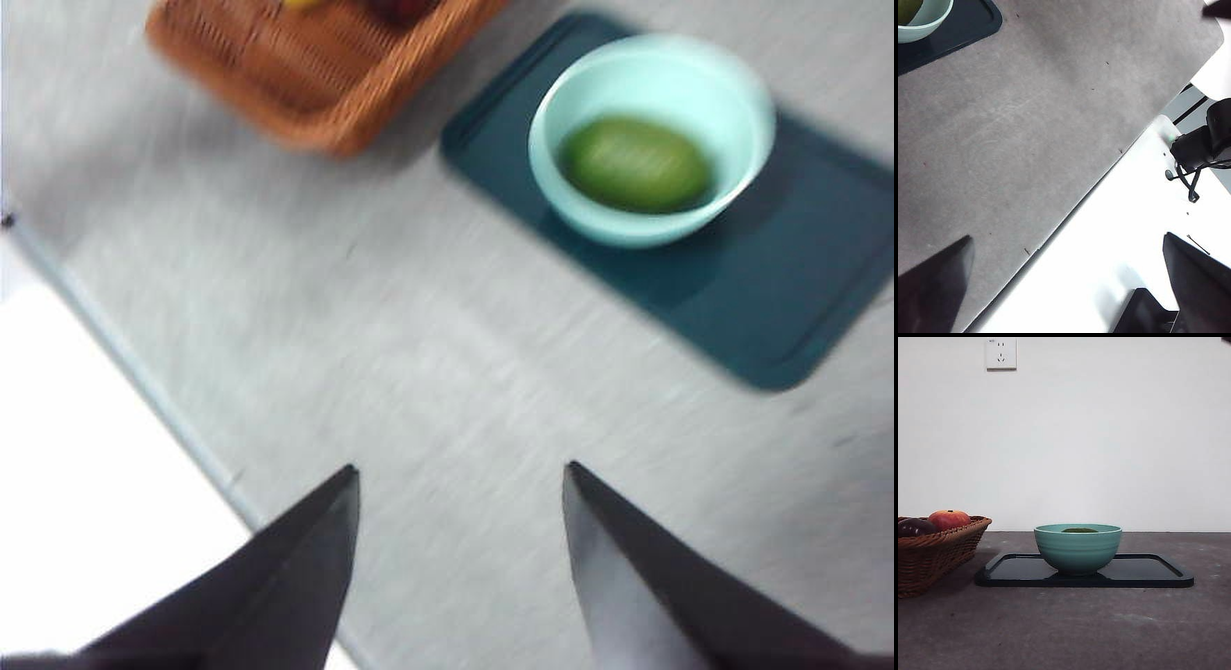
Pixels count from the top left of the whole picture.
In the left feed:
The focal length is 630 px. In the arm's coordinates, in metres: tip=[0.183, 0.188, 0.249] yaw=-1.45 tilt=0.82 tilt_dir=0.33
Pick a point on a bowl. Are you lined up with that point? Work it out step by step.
Bowl: pixel (650, 87)
Where the gripper would land if lowered straight down: (550, 567)
Offset right in the picture: about 0.075 m
Offset up in the picture: about 0.262 m
Picture right, in the arm's axes = (cos(yaw), sin(yaw)) = (cos(-1.45), sin(-1.45)) = (0.121, -0.993)
Picture up, in the arm's axes = (-sin(yaw), cos(yaw)) = (0.993, 0.121)
Move = offset right * picture right + offset up * picture up = 0.075 * (0.121, -0.993) + 0.262 * (0.993, 0.121) = (0.269, -0.043) m
Target = tip + move = (0.183, 0.188) + (0.269, -0.043) = (0.452, 0.145) m
Distance to move = sqrt(0.269^2 + (-0.043)^2) = 0.272 m
Lined up (within 0.02 m)? 0.272 >= 0.02, so no
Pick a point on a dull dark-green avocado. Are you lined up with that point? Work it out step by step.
Dull dark-green avocado: pixel (638, 163)
Where the gripper would land if lowered straight down: (550, 567)
Offset right in the picture: about 0.063 m
Offset up in the picture: about 0.203 m
Picture right, in the arm's axes = (cos(yaw), sin(yaw)) = (cos(-1.45), sin(-1.45)) = (0.121, -0.993)
Picture up, in the arm's axes = (-sin(yaw), cos(yaw)) = (0.993, 0.121)
Move = offset right * picture right + offset up * picture up = 0.063 * (0.121, -0.993) + 0.203 * (0.993, 0.121) = (0.209, -0.038) m
Target = tip + move = (0.183, 0.188) + (0.209, -0.038) = (0.392, 0.150) m
Distance to move = sqrt(0.209^2 + (-0.038)^2) = 0.212 m
Lined up (within 0.02 m)? 0.212 >= 0.02, so no
